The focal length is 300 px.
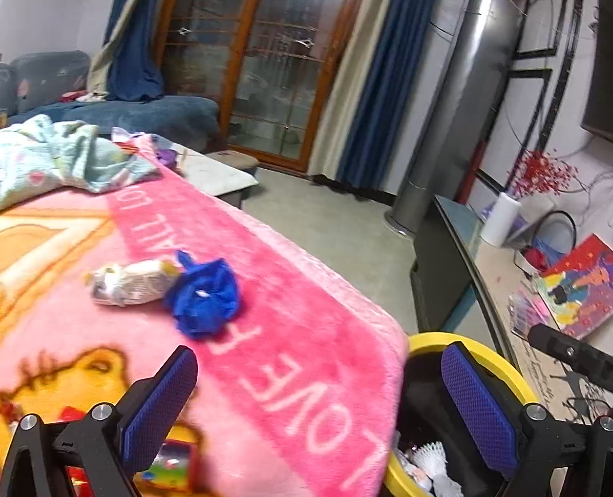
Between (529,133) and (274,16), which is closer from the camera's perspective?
(529,133)

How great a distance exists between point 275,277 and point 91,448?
28.0cm

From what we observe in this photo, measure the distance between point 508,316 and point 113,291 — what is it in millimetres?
769

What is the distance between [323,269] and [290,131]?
2.238 metres

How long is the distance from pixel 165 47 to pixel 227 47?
631mm

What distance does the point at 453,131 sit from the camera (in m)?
1.534

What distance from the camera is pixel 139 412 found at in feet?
0.217

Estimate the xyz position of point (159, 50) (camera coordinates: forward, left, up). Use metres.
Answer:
(2.011, 1.302, 1.776)

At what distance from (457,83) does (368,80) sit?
0.577 m

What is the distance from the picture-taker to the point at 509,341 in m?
0.522

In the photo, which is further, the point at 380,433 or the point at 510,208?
the point at 510,208

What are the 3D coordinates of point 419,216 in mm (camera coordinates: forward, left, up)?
(1813, -713, 209)

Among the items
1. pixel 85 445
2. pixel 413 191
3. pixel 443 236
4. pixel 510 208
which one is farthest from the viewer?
pixel 413 191

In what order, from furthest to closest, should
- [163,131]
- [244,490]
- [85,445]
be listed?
[163,131] → [244,490] → [85,445]

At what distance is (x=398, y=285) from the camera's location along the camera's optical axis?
4.560 ft

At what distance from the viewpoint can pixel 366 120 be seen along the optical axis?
186.2 cm

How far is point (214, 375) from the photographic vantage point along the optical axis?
20.6 cm

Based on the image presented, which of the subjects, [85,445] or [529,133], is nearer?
[85,445]

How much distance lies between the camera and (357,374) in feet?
0.774

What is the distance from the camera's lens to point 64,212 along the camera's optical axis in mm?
327

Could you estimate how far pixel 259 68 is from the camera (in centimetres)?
214.3

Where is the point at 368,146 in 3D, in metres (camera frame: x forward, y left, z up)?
(1.921, -0.409, 0.696)

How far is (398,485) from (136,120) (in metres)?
1.816
